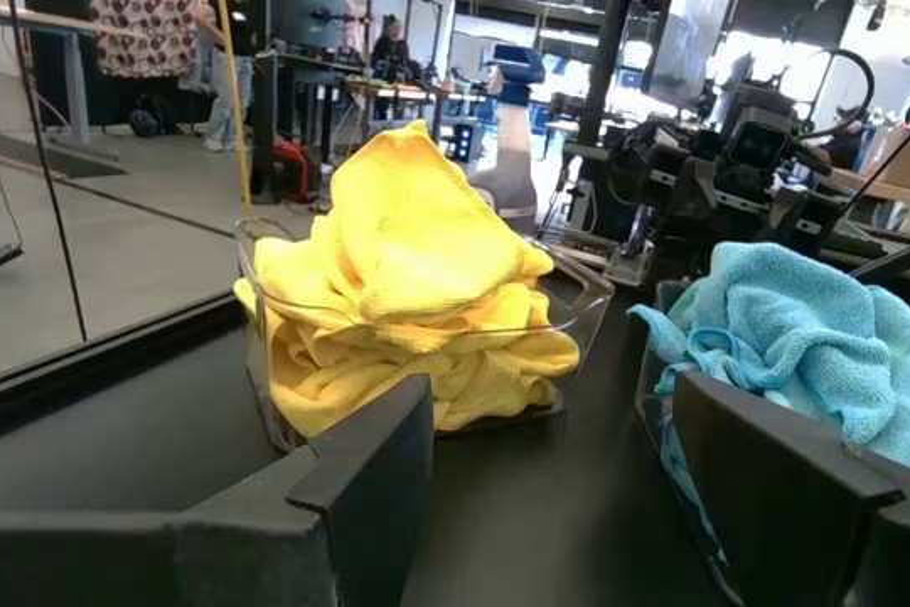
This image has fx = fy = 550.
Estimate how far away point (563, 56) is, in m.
4.24
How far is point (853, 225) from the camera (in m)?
1.20
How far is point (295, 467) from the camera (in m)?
0.07
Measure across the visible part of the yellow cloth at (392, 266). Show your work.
Physical size: about 19.0 cm
Edge pixels: (358, 152), (442, 429)
Size in the image = sqrt((442 - 358)^2 + (429 - 152)^2) = 289 px
